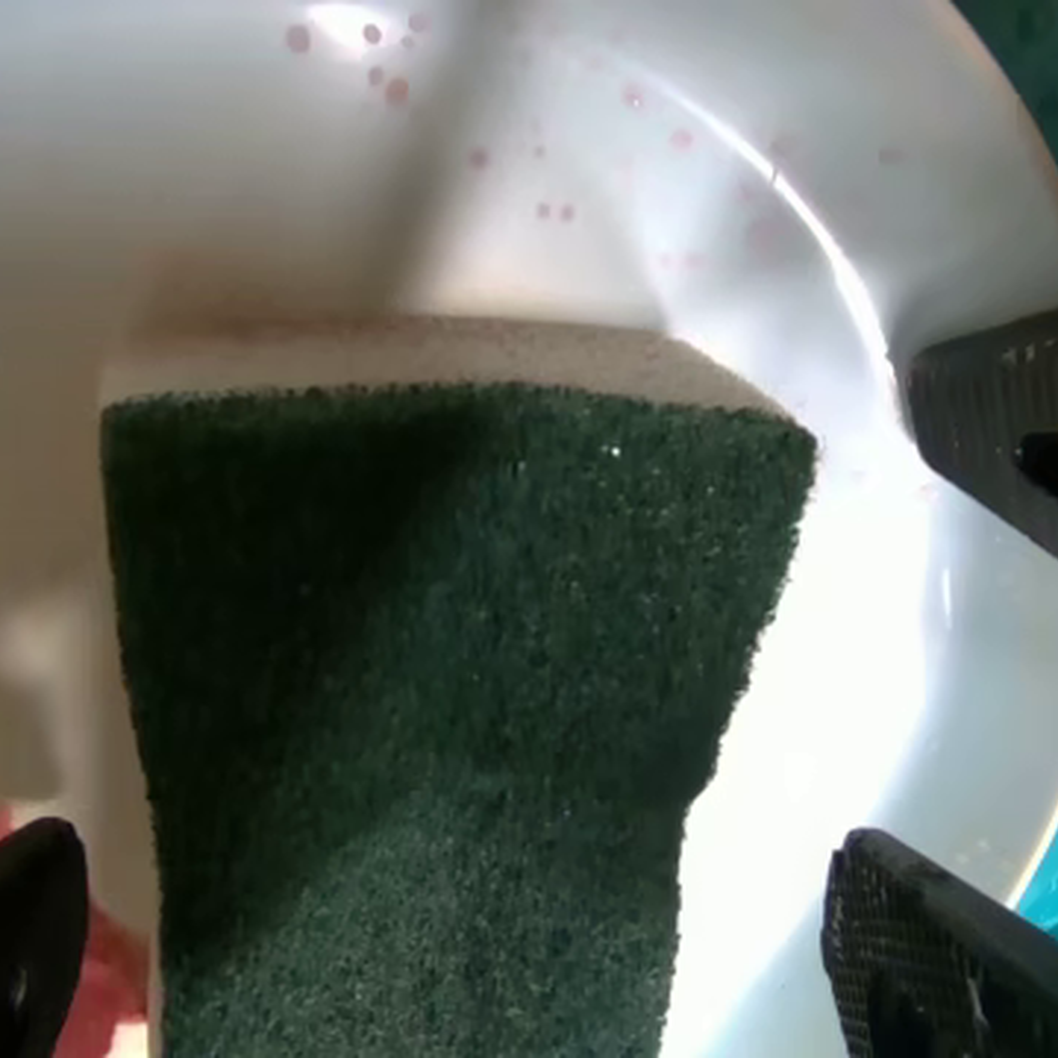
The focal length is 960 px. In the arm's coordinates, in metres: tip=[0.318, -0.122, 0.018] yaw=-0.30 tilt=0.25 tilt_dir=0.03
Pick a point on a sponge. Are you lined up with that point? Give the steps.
Sponge: at (456, 706)
Spot straight below the gripper: (448, 869)
Error right in the image ≈ -0.001 m
Error up in the image ≈ 0.024 m
Image right, in the arm's axes = (cos(yaw), sin(yaw)) = (cos(-0.30), sin(-0.30)) = (0.955, -0.296)
Image up, in the arm's axes = (-sin(yaw), cos(yaw)) = (0.296, 0.955)
Move = error right * image right + error up * image up = -0.001 * (0.955, -0.296) + 0.024 * (0.296, 0.955) = (0.006, 0.023) m
Goal = tip + move = (0.318, -0.122) + (0.006, 0.023) = (0.324, -0.099) m
Distance to move = sqrt(0.006^2 + 0.023^2) = 0.024 m
Lined up (within 0.02 m)? 0.024 >= 0.02, so no
